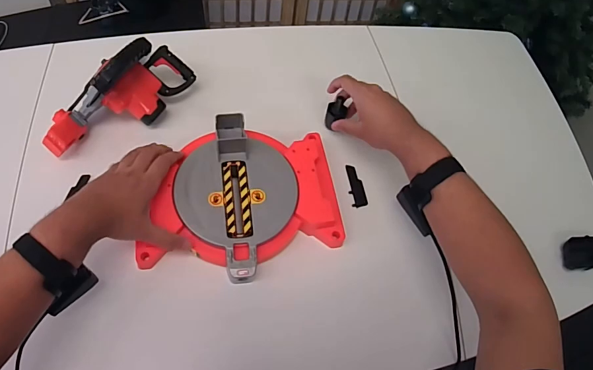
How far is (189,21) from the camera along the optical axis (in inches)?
45.14

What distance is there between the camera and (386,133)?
489 mm

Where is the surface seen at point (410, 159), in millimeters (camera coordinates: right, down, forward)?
(134, -27, 459)

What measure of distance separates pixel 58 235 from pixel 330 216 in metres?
0.309

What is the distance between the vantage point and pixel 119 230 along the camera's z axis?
400 mm

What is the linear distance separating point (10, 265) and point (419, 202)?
440 mm

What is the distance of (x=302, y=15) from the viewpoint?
1.376 metres

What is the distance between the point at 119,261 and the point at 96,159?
160mm

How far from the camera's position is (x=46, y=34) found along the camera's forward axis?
1.000m

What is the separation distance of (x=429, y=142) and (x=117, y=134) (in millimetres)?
426

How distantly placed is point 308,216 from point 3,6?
1434mm

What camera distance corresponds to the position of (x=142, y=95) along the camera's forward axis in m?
0.524

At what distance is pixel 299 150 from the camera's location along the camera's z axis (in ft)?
1.736

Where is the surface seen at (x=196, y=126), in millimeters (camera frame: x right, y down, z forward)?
(-145, -84, 570)

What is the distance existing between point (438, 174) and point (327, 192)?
143 millimetres

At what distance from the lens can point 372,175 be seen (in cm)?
57.1

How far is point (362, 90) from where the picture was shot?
1.701ft

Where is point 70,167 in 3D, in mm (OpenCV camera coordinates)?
(-315, -19, 507)
